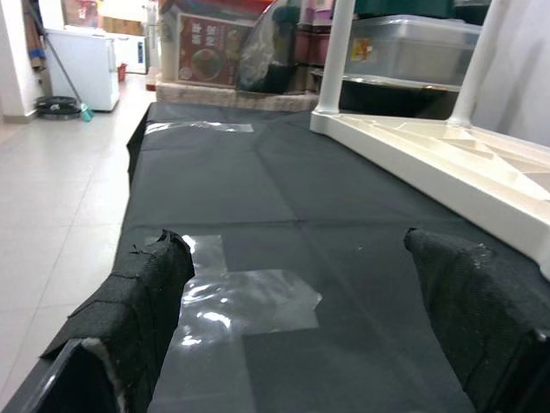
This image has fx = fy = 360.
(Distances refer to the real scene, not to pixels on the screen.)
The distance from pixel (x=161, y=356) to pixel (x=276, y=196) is 11.7 in.
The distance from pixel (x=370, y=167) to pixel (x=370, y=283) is 11.3 in.
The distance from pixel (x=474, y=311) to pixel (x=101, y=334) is 2.8 in.
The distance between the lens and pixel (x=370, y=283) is 9.8 in.
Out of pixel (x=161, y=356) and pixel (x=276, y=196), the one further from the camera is pixel (x=276, y=196).
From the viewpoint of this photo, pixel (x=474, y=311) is 2.9 in away.
